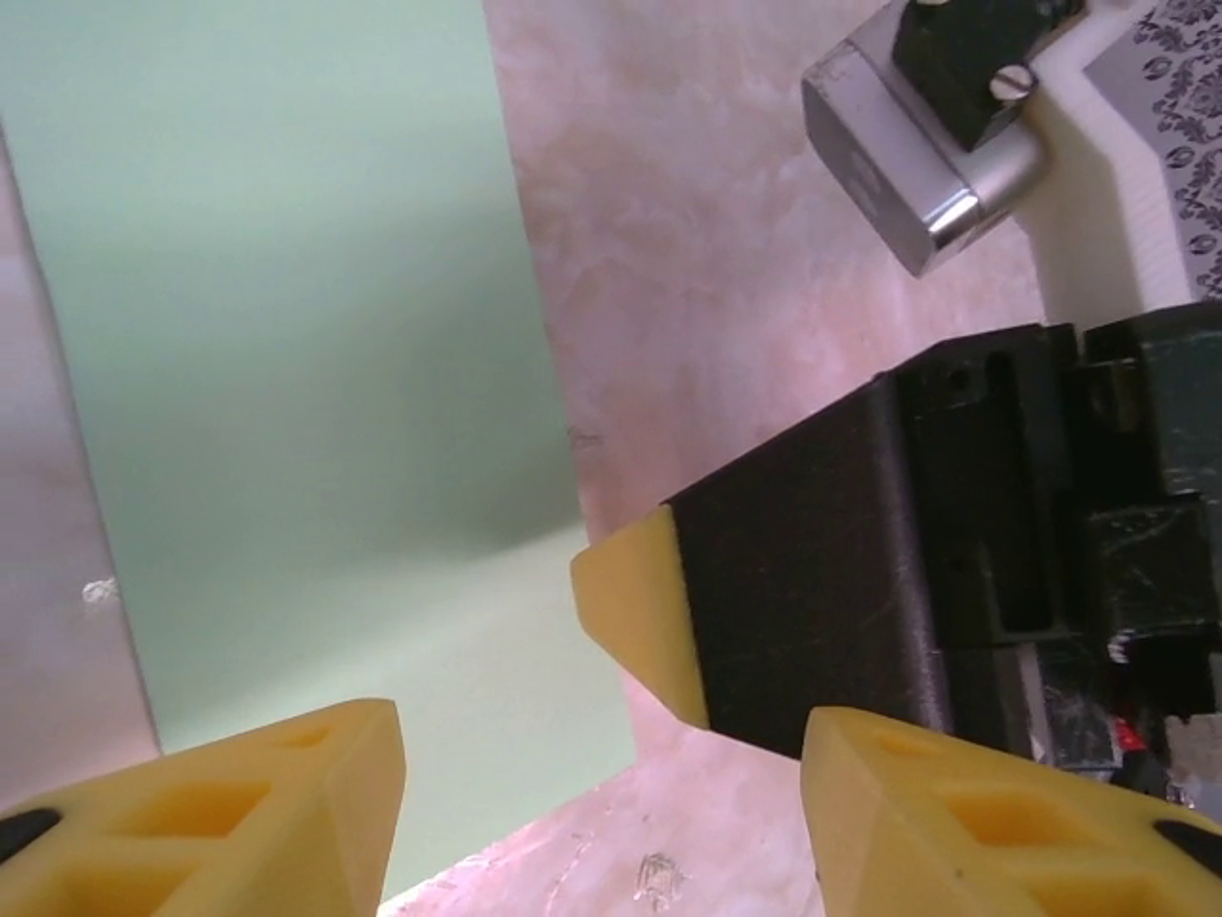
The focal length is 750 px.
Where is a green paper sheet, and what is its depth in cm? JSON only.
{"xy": [270, 195], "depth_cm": 15.5}
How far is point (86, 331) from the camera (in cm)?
13.1
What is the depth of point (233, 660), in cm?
13.9
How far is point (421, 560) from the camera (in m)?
0.166
